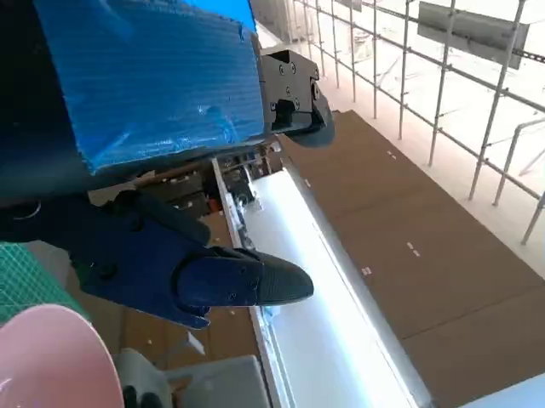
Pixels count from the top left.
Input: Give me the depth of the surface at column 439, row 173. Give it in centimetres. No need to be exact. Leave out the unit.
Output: 295
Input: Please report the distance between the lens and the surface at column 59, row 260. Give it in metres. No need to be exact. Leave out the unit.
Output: 1.68
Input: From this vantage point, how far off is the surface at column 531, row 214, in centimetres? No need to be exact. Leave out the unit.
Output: 241
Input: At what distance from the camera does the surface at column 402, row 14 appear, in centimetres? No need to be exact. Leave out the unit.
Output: 330
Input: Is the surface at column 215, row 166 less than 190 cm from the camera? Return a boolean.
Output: False
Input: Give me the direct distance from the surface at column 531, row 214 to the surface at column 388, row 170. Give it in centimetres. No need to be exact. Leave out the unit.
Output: 106
